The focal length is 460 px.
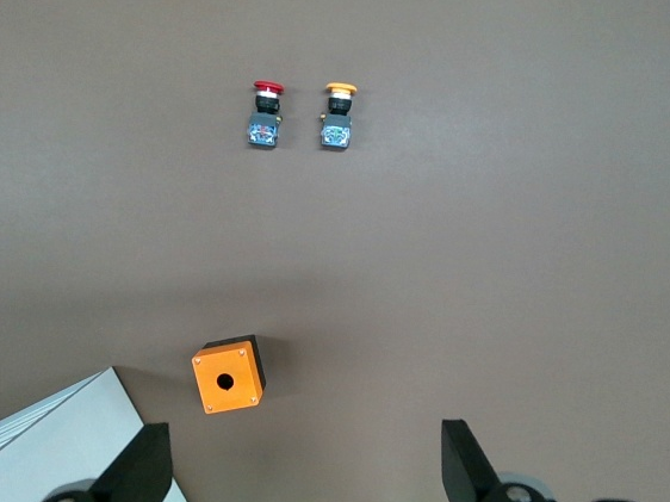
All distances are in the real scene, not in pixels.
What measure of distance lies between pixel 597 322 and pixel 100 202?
2.285 ft

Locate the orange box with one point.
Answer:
(228,376)

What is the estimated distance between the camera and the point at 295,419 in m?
0.650

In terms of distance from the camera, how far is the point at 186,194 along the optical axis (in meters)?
0.619

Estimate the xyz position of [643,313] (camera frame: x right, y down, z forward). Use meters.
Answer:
(0.422, 0.085, 0.623)

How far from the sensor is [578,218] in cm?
61.1

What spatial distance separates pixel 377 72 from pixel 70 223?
457mm

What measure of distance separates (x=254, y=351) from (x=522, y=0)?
1.862 feet

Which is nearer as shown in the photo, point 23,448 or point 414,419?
point 23,448

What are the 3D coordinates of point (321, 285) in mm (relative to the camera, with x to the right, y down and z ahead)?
(-19, 47, 629)

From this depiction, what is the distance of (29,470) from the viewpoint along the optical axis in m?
0.429

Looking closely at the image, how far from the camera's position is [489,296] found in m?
0.625

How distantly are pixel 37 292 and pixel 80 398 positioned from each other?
184 mm

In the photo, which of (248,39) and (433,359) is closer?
(248,39)

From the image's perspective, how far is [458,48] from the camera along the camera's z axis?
590 millimetres

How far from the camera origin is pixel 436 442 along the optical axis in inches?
25.61

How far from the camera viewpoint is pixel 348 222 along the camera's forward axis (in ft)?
2.029

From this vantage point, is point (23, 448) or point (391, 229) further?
point (391, 229)
